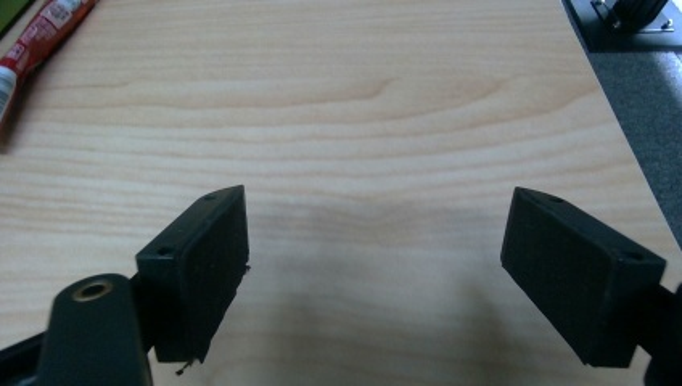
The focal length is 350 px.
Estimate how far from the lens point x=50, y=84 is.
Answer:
7.2 in
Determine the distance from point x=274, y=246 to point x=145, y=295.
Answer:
2.4 in
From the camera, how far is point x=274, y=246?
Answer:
5.0 in
